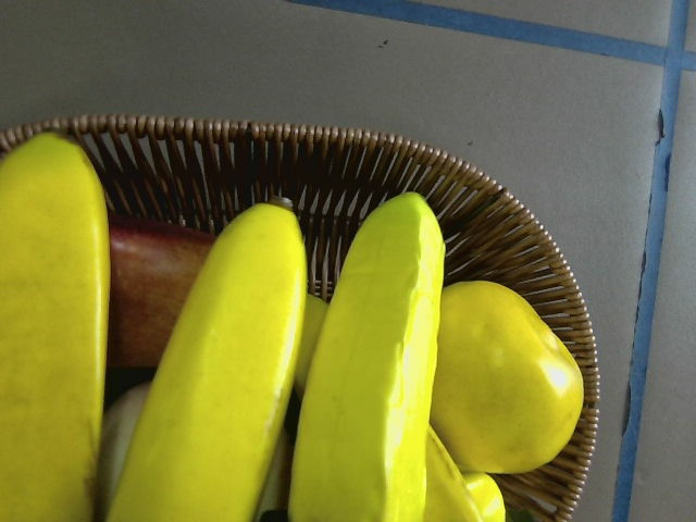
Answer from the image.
[INFO] point (549,321) depth from viewpoint: 22.7 centimeters
[INFO] point (65,125) depth value: 18.2 centimeters
[INFO] less depth (point (4,358) vs point (560,471)): point (4,358)
[INFO] far object point (384,183) vs point (654,212): point (654,212)
[INFO] point (455,298) depth: 19.0 centimeters
[INFO] range point (384,183) to point (560,471): 15.3 centimeters
